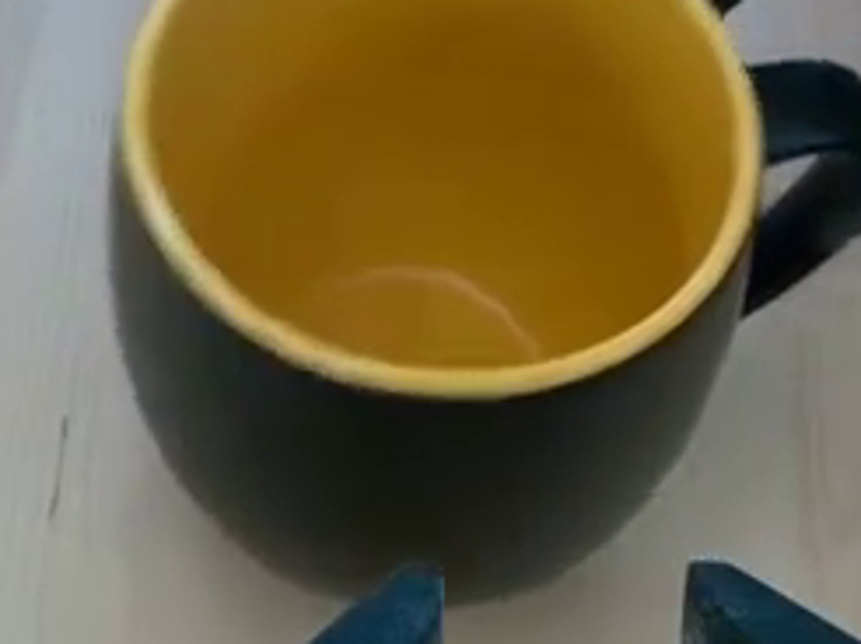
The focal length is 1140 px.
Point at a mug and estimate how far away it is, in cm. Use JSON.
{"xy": [449, 131], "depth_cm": 20.2}
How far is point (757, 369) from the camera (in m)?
0.267
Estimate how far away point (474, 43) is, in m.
0.188
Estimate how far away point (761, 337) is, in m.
0.271
